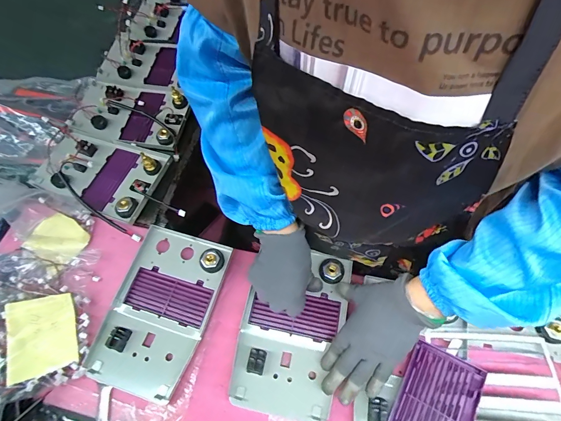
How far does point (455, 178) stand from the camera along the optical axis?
234mm

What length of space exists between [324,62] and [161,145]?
1.679 feet

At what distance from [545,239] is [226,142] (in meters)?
0.321

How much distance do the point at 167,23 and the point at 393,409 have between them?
3.180 feet

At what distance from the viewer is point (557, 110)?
7.47 inches

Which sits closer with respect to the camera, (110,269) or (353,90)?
(353,90)

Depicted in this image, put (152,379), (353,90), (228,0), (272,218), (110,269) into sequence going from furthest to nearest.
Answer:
(110,269) > (152,379) > (272,218) > (228,0) > (353,90)

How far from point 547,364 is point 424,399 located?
176 millimetres

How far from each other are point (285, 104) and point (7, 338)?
507 millimetres

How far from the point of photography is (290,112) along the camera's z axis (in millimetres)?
256

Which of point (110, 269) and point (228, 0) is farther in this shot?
point (110, 269)

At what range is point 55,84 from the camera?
29.26 inches

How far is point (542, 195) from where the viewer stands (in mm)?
273

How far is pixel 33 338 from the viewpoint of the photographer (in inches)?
17.44

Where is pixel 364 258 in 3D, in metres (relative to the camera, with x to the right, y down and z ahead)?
(0.118, 0.067, 0.441)

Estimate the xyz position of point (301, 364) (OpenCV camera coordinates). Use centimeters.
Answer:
(3.0, 22.2, 45.4)

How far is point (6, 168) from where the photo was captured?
634 millimetres

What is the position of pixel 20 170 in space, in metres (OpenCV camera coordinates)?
(-0.513, -0.078, 0.622)

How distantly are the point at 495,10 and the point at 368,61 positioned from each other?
6.5 centimetres

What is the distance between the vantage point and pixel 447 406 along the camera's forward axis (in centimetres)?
41.4

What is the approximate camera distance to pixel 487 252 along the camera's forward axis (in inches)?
11.98

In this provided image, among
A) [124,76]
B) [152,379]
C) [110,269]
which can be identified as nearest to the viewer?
[152,379]

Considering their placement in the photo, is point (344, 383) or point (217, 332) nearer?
point (344, 383)
